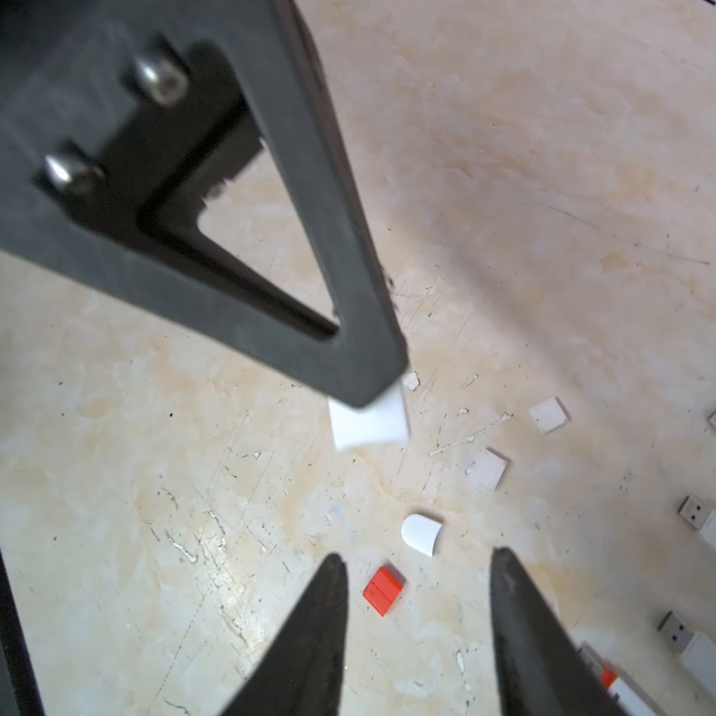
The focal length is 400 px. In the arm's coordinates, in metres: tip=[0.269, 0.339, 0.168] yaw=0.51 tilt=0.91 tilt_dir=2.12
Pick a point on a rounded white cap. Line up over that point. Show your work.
Rounded white cap: at (422, 535)
Going straight down, the gripper lands at: (432, 560)
Offset right in the picture ≈ -0.006 m
Offset up in the picture ≈ 0.011 m
Picture right, in the arm's axes = (cos(yaw), sin(yaw)) = (cos(0.51), sin(0.51)) = (0.873, 0.488)
Picture up, in the arm's axes = (-sin(yaw), cos(yaw)) = (-0.488, 0.873)
Move = offset right · picture right + offset up · picture up = -0.006 · (0.873, 0.488) + 0.011 · (-0.488, 0.873) = (-0.011, 0.007) m
Target = tip + move = (0.269, 0.339) + (-0.011, 0.007) = (0.258, 0.346) m
Distance to move = √((-0.011)² + 0.007²) = 0.013 m
Already lined up (within 0.02 m)? 0.013 < 0.02, so yes
